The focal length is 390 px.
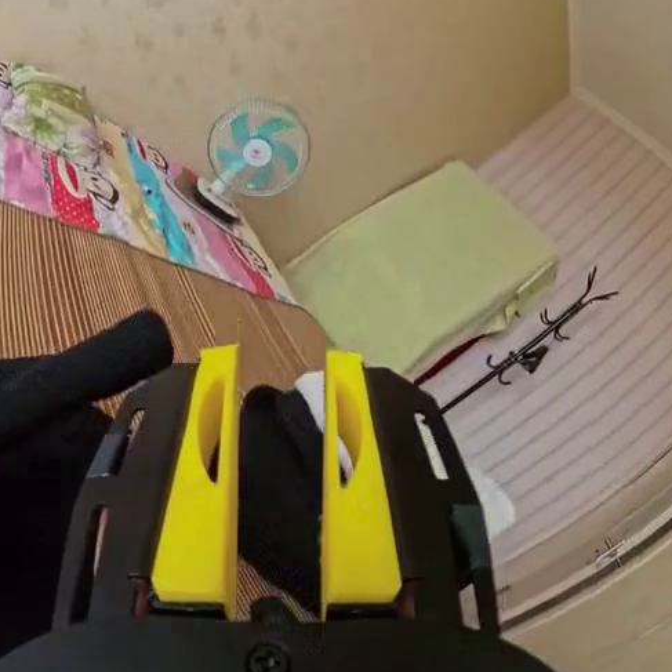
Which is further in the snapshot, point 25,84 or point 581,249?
point 581,249

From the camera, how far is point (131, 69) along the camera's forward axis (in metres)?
1.119

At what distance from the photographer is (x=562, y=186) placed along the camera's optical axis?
2.398 m

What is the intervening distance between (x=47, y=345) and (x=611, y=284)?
2.816m

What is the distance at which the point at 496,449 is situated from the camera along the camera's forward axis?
7.767 ft

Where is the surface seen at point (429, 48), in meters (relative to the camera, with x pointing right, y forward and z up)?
(0.539, 1.743, 1.523)

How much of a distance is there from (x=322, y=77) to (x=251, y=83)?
1.164 ft

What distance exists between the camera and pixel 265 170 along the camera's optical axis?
1.466m

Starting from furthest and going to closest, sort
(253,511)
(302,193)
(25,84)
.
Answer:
(302,193) > (25,84) > (253,511)

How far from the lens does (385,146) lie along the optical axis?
7.025 feet

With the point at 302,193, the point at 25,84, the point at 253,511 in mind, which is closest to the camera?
the point at 253,511

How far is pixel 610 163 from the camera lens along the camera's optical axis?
2.287 m

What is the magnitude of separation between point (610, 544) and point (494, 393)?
1.179m

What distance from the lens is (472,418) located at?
8.030ft

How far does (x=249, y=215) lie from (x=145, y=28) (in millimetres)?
1093

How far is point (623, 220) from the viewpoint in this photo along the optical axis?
220.5 cm

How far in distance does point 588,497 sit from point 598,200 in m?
1.932

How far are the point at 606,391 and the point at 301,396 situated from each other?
2350 mm

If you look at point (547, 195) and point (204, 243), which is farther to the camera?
point (547, 195)

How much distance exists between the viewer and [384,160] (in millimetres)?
2221

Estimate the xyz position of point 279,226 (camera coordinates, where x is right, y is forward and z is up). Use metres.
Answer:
(-0.319, 2.193, 0.633)

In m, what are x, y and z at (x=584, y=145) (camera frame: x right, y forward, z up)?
(1.855, 2.379, 1.397)
